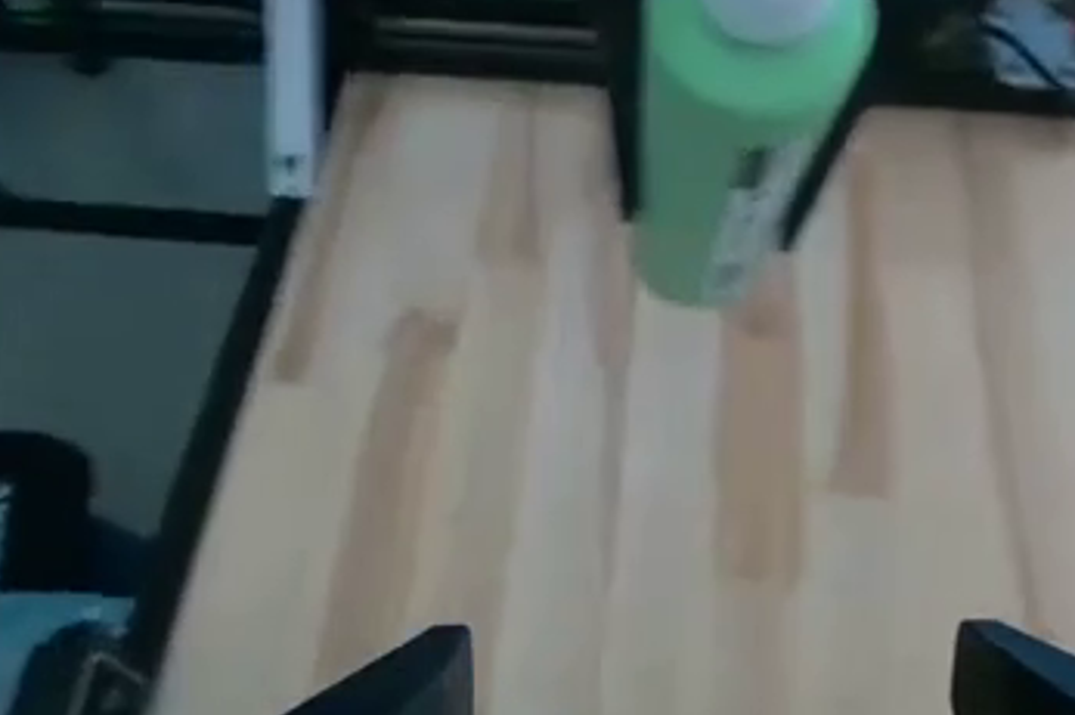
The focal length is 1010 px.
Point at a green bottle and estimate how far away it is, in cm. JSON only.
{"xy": [760, 17], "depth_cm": 19.9}
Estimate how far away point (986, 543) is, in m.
0.47
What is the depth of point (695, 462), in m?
0.49
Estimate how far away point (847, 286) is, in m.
0.55
